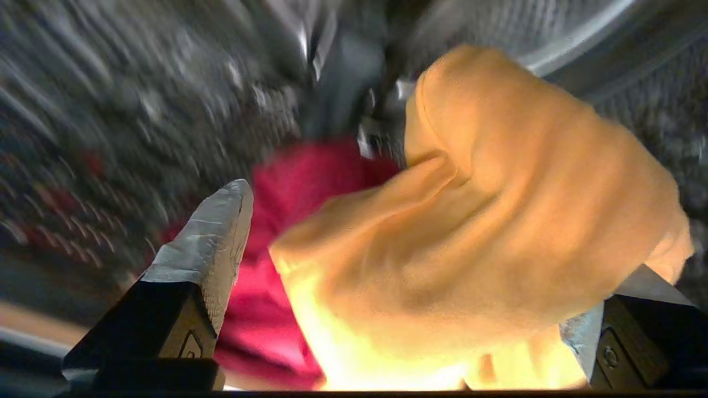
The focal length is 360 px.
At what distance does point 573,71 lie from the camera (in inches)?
16.04

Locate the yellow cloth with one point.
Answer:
(487, 232)

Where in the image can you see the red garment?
(310, 188)
